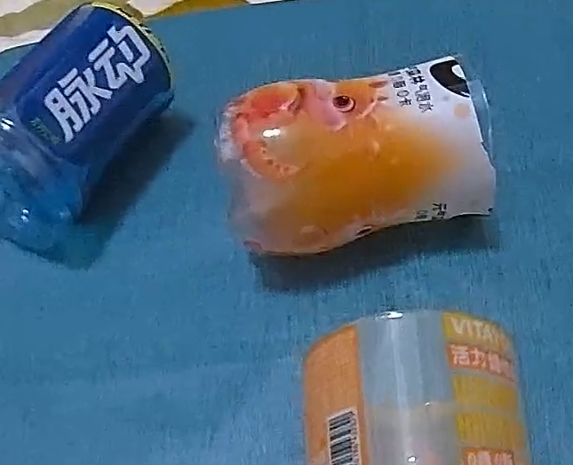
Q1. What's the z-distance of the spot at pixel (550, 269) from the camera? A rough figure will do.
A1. about 224 millimeters

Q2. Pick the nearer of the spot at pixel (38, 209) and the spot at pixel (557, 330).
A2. the spot at pixel (557, 330)

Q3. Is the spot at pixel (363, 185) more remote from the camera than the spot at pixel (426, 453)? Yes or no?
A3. yes

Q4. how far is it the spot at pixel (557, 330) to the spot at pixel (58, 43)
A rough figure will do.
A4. about 218 millimeters

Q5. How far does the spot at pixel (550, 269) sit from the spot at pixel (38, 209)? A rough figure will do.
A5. about 191 millimeters

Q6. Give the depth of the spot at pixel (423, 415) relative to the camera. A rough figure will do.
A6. about 140 millimeters

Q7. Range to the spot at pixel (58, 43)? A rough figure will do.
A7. about 248 millimeters

